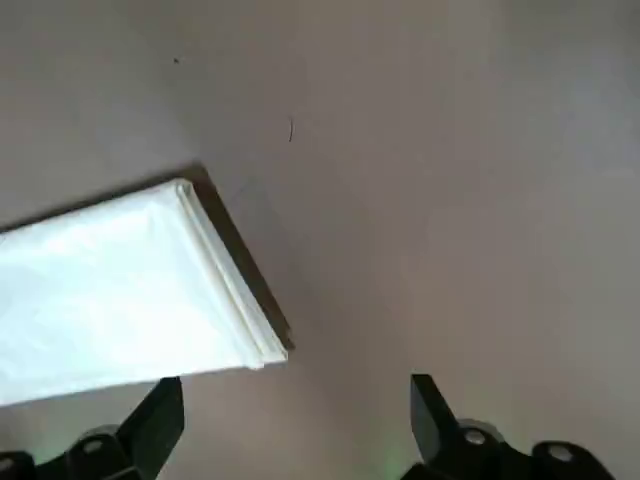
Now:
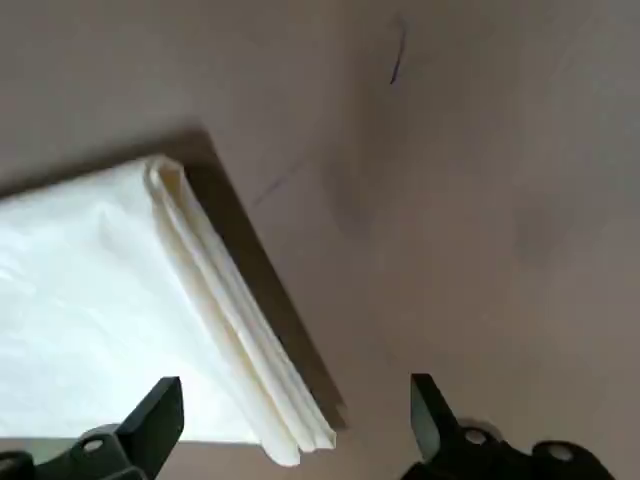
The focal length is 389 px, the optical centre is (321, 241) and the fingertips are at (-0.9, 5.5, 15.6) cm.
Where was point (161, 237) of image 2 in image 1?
[186, 227]
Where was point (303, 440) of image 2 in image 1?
[267, 354]
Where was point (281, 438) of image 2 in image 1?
[254, 352]
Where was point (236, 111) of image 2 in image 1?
[217, 153]
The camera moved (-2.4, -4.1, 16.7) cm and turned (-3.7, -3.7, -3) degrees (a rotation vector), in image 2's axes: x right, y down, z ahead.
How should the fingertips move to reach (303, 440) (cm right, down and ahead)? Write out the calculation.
In image 1: (267, 354)
Lens distortion: small
Corrected for the turn = (267, 354) rotated by (3.7, 3.7, 3) degrees = (288, 324)
Disparity in y = 324 - 440 = -116 px
Pixels from centre = 324 - 241 = 83 px
Depth = (focal length · move down - pixels from centre · move ahead) / disparity = (389 · (-4.1) - 83 · 16.7) / (-116) = (-1594.9 - 1386.1) / (-116) = -2981 / (-116) = 25.7 cm
Right of the camera ≈ -1.2 cm
Down from the camera ≈ 13.3 cm
Offset = (right, down, depth) - fingertips = (-1.2, 13.3, 25.7) - (-0.9, 5.5, 15.6) = (-0.3, 7.8, 10.1) cm
Would closing now pinch that exact spot? no
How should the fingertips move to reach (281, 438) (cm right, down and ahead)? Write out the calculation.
In image 1: (254, 352)
Lens distortion: small
Corrected for the turn = (254, 352) rotated by (3.7, 3.7, 3) degrees = (276, 322)
Disparity in y = 322 - 438 = -116 px
Pixels from centre = 322 - 241 = 81 px
Depth = (focal length · move down - pixels from centre · move ahead) / disparity = (389 · (-4.1) - 81 · 16.7) / (-116) = (-1594.9 - 1352.7) / (-116) = -2947.6 / (-116) = 25.4 cm
Right of the camera = (x - centre x) · depth / focal length = (281 - 321) · 25.4 / 389 = -2.6 cm
Down from the camera = (y - centre y) · depth / focal length = (438 - 241) · 25.4 / 389 = 12.9 cm
Offset = (right, down, depth) - fingertips = (-2.6, 12.9, 25.4) - (-0.9, 5.5, 15.6) = (-1.7, 7.4, 9.8) cm
Would closing now pinch that exact spot? no
